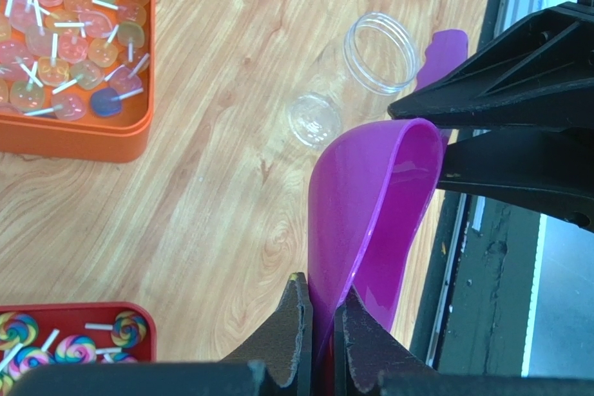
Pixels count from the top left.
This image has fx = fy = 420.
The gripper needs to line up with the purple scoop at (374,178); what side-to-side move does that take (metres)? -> 0.015 metres right.
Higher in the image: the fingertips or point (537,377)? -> The fingertips.
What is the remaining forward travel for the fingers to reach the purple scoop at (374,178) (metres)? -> 0.011 metres.
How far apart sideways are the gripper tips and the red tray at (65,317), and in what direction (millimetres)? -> 181 millimetres left.
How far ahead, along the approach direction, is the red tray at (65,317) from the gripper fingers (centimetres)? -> 5.7 centimetres.
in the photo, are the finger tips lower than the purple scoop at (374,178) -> Yes.
